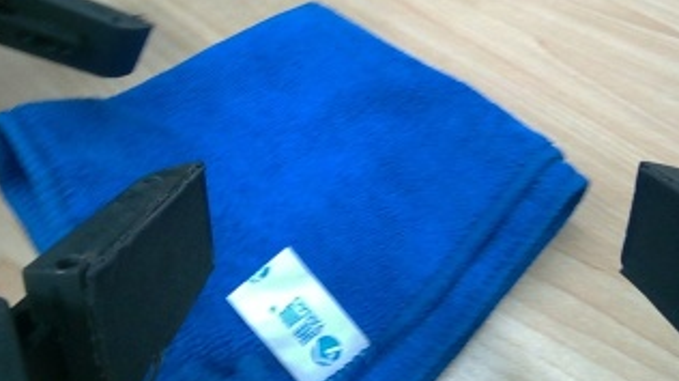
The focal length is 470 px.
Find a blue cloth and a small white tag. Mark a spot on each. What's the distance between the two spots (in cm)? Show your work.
Blue cloth: pixel (377, 171), depth ≈ 16.7 cm
Small white tag: pixel (284, 304), depth ≈ 13.9 cm
Gap in the image plane ≈ 4.7 cm
Depth gap = 16.7 - 13.9 = 2.8 cm
Total distance = √(gap in the image plane² + depth gap²) = √(4.7² + 2.8²) = 5.5 cm
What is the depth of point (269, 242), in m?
0.152
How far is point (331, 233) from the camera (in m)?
0.153
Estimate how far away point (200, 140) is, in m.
0.178
